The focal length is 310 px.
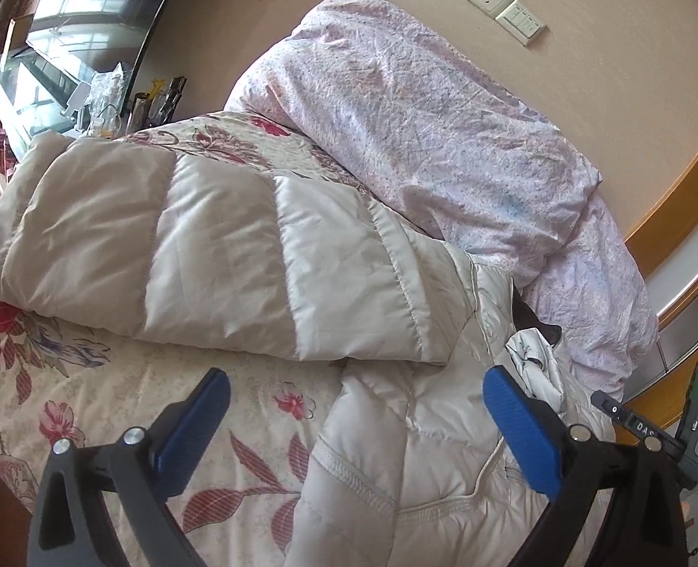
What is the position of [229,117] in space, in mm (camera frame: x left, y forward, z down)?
(171, 363, -235)

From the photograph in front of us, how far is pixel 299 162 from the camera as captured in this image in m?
0.39

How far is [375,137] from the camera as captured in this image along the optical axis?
1.364ft

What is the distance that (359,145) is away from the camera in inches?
16.69

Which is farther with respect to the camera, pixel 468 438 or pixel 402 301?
pixel 402 301

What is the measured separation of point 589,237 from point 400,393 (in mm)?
544

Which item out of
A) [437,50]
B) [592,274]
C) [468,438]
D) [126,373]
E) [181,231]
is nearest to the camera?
[126,373]

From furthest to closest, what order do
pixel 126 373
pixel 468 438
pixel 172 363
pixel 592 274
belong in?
1. pixel 592 274
2. pixel 468 438
3. pixel 172 363
4. pixel 126 373

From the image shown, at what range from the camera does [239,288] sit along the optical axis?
0.566 ft

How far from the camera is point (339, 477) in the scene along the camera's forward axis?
13.4cm

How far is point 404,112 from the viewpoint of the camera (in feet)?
1.42

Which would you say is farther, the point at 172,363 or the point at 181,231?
the point at 181,231

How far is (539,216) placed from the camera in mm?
451

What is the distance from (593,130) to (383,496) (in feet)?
2.48

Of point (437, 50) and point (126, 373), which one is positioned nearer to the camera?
point (126, 373)

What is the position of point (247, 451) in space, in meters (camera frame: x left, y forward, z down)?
(0.056, 0.142, 0.091)

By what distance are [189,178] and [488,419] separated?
0.30 m

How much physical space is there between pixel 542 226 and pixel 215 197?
51.4 centimetres

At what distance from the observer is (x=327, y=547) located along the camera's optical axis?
100 millimetres

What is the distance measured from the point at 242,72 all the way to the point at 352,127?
421 millimetres

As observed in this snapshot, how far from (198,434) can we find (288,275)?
5.40 inches

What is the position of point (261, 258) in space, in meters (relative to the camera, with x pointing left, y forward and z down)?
(0.058, 0.196, -0.017)

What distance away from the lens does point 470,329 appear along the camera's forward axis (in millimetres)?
324
